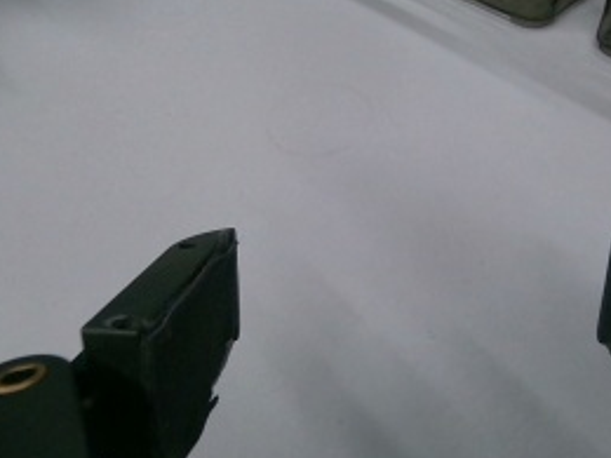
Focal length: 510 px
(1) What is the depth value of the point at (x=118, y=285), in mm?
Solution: 162 millimeters.
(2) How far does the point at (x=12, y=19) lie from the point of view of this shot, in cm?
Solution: 27.2 centimeters.
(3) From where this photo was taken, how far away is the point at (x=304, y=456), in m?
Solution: 0.122 meters.
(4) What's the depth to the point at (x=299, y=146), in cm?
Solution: 18.2 centimeters.
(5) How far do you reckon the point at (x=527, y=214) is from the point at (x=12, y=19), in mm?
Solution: 266 millimeters.
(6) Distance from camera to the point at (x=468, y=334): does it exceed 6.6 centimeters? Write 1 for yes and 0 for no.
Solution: 1
